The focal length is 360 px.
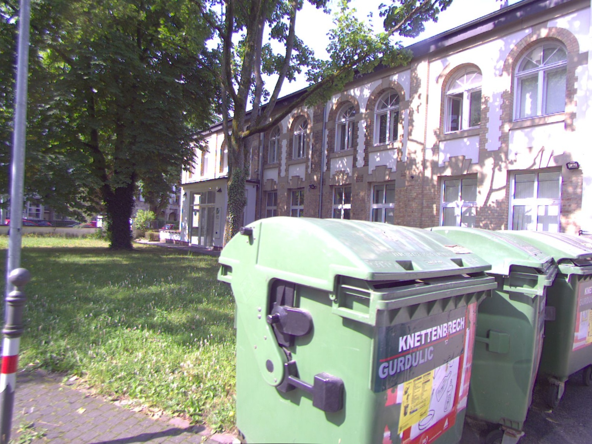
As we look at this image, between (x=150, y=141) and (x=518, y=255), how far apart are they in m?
13.6

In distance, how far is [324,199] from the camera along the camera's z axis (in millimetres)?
17051

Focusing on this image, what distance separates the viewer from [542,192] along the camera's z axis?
37.0 ft

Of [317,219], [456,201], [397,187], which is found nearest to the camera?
[456,201]

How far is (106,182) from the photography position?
14111mm

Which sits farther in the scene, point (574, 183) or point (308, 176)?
point (308, 176)

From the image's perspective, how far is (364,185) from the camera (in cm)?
1544

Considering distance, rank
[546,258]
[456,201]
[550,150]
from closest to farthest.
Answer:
[546,258], [550,150], [456,201]

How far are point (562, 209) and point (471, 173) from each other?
2.64m

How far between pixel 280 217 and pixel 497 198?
11047 mm

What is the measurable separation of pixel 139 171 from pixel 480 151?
480 inches

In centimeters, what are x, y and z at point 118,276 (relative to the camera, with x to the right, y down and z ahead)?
(-436, 130, 875)

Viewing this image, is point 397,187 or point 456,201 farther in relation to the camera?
point 397,187

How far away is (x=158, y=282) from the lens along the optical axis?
26.3ft

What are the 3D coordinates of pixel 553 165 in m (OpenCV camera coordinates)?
(7.14, -1.51, 10.47)

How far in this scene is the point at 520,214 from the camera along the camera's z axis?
1172 cm

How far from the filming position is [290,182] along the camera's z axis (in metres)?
19.1

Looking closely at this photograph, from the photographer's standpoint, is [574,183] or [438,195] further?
[438,195]

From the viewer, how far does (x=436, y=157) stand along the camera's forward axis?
13112 millimetres

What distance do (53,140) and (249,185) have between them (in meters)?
8.20

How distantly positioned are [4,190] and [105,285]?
8028 mm

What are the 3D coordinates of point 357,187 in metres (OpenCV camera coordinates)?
(2.61, -1.42, 15.79)

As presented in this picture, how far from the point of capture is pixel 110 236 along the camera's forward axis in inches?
943
